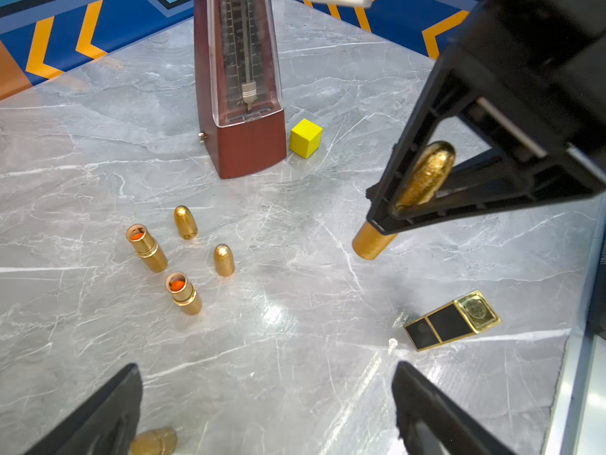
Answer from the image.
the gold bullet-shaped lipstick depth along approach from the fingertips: 7.4 centimetres
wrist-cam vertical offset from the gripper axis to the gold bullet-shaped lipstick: up 1.0 centimetres
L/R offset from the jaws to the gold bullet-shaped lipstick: right 6.3 centimetres
